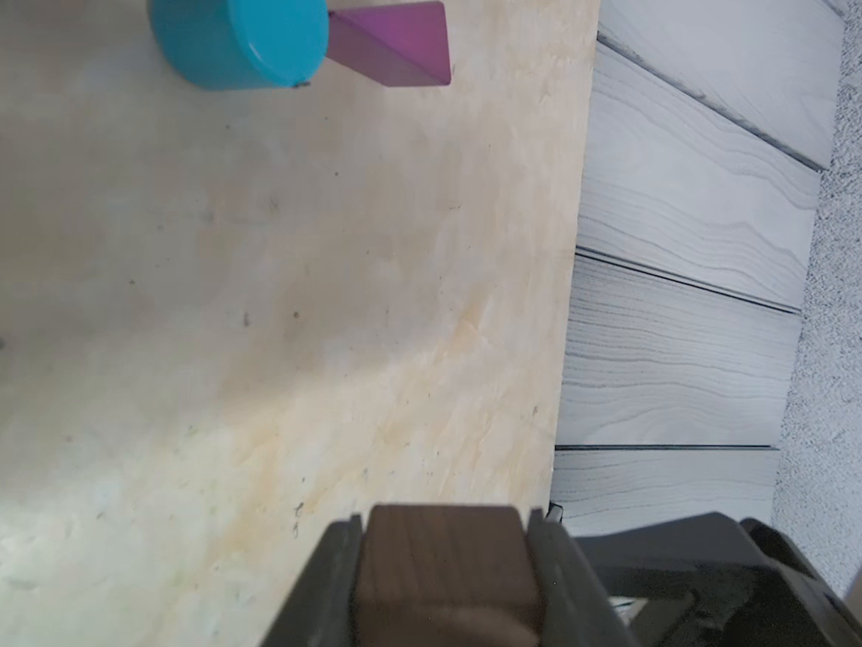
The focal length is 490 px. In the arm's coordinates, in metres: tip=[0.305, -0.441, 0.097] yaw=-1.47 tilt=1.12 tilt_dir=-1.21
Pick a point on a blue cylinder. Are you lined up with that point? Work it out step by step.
Blue cylinder: pixel (239, 15)
Where the gripper would land if lowered vertically: (173, 431)
Gap right in the picture ≈ 0.001 m
Gap up in the picture ≈ 0.090 m
Picture right, in the arm's axes = (cos(yaw), sin(yaw)) = (cos(-1.47), sin(-1.47)) = (0.101, -0.995)
Picture up, in the arm's axes = (-sin(yaw), cos(yaw)) = (0.995, 0.101)
Move = gap right · picture right + gap up · picture up = 0.001 · (0.101, -0.995) + 0.090 · (0.995, 0.101) = (0.090, 0.008) m
Goal = tip + move = (0.305, -0.441) + (0.090, 0.008) = (0.395, -0.433) m
Length of the move = √(0.090² + 0.008²) = 0.090 m
Lined up (within 0.02 m)? 0.090 ≥ 0.02, so no
